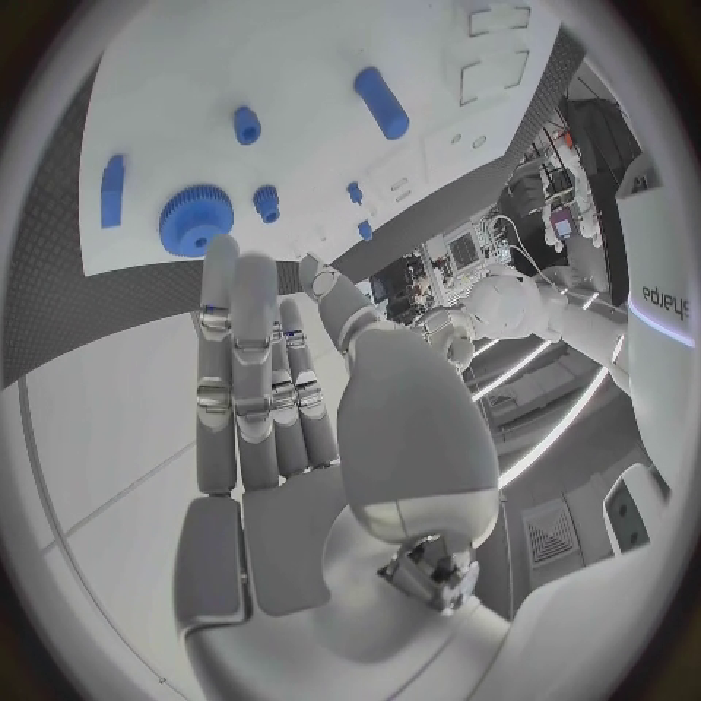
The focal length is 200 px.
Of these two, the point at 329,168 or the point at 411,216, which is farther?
the point at 411,216

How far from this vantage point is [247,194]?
136mm

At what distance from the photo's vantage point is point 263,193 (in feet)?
0.457

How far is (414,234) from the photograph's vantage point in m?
0.495

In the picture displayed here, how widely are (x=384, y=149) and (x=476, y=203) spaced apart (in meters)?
0.462

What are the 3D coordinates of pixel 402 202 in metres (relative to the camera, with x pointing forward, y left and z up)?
(0.282, -0.095, 0.197)

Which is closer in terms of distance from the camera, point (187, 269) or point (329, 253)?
point (187, 269)

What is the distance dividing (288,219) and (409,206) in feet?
0.768

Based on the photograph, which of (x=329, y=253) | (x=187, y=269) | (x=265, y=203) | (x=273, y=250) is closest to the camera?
(x=265, y=203)

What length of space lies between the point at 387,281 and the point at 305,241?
172.6 cm

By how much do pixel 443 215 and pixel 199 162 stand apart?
52.7 centimetres

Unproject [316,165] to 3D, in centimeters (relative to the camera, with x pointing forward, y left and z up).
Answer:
(14.5, 2.5, 13.2)

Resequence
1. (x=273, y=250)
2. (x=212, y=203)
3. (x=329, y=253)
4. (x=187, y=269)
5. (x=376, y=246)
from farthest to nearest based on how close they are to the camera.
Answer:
(x=376, y=246) → (x=329, y=253) → (x=273, y=250) → (x=187, y=269) → (x=212, y=203)

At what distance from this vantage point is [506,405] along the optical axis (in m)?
3.021

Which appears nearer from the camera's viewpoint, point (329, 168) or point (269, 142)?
point (269, 142)

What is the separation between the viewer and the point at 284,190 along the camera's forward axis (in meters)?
0.156

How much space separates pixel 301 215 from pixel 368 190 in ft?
0.293

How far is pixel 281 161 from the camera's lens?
4.82 inches

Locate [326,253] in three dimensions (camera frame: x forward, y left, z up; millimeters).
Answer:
(354, 34, 148)

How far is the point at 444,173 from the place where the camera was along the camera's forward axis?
0.228 meters

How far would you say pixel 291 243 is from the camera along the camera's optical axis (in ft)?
0.842

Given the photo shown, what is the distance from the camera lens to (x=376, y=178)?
199mm

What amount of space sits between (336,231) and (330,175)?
0.126 m
